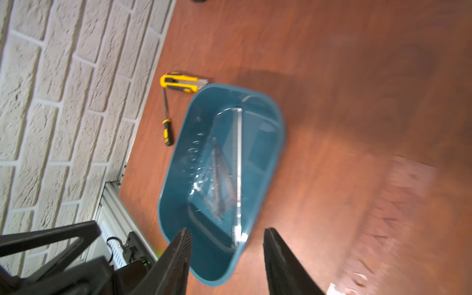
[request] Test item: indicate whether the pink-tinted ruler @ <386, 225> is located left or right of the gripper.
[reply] right
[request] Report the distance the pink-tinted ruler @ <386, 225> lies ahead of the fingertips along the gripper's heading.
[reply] about 2.4 in
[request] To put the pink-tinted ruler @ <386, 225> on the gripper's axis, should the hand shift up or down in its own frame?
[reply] down
